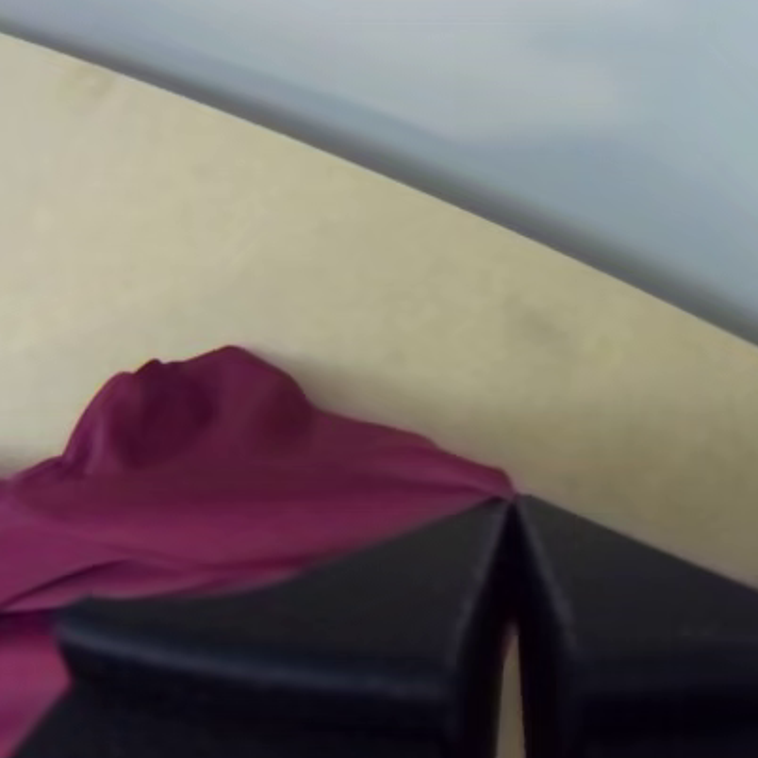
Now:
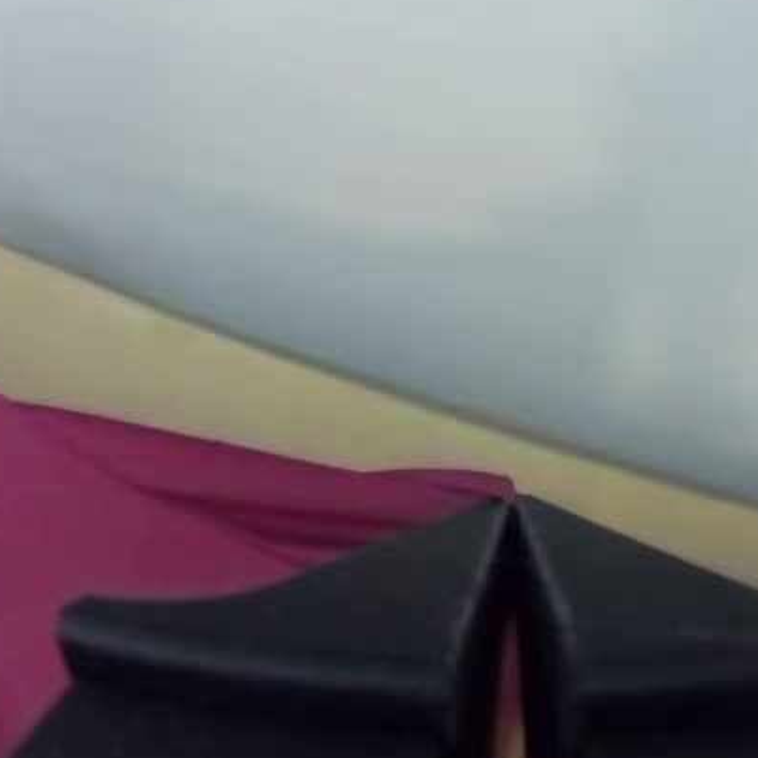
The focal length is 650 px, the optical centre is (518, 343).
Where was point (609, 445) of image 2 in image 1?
[631, 248]
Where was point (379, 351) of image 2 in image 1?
[347, 102]
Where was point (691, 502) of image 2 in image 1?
[726, 345]
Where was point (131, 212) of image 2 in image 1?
out of view
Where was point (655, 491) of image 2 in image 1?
[681, 322]
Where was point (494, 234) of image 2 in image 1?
out of view
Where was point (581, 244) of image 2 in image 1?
out of view
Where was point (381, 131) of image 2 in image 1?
out of view
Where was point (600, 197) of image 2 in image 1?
out of view
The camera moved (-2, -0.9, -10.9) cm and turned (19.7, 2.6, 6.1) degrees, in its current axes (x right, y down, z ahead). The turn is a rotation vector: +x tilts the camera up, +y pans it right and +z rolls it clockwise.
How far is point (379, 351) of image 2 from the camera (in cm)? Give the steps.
In image 1: (347, 102)
Lens distortion: too large to triangulate
Depth by eye ≈ 47.8 cm
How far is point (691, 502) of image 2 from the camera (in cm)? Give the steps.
In image 1: (726, 345)
Lens distortion: too large to triangulate
Depth by eye ≈ 39.6 cm
